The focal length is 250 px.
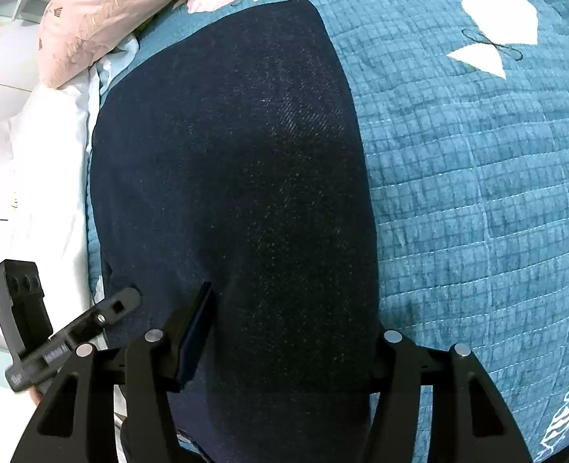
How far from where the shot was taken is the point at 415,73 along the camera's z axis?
0.341 ft

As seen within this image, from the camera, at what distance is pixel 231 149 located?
0.120 meters

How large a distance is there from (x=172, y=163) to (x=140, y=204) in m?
0.046

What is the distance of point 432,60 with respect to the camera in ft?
0.323

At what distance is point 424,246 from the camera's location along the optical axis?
10.8 cm

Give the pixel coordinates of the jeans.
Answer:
(231, 164)

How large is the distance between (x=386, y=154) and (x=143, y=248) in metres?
0.171

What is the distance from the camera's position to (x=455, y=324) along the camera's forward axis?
9.9cm

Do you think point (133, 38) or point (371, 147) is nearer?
point (371, 147)

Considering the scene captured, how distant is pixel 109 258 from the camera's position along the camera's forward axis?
187 millimetres

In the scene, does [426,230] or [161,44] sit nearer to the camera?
[426,230]

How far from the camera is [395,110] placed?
11.1 cm

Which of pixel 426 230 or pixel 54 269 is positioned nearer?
pixel 426 230

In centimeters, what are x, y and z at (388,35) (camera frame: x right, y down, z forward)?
(6.7, -11.8, 10.8)

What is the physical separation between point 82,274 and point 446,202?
44.4 centimetres

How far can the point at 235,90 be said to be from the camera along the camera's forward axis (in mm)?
119

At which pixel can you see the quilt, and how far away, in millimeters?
(474, 205), 96 millimeters

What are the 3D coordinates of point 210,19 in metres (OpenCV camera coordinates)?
(-0.069, -0.212, 0.174)

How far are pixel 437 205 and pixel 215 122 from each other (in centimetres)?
12.4
